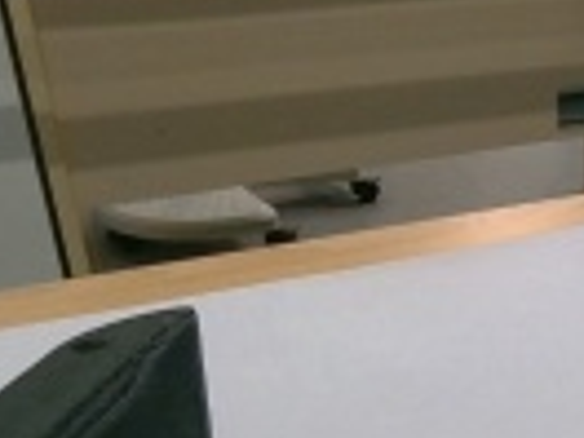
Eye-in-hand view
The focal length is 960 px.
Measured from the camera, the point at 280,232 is 2128 millimeters away.
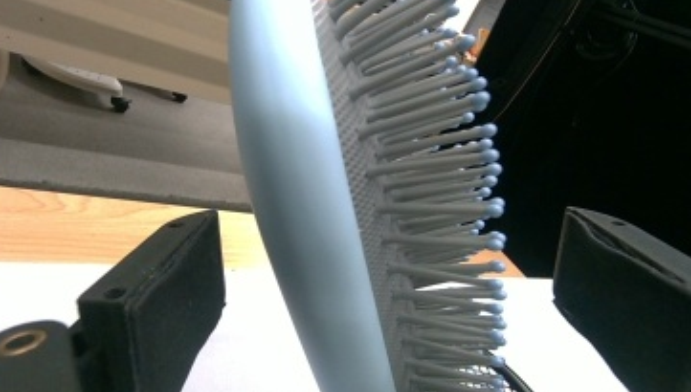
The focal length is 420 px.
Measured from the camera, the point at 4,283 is 211 millimeters away.
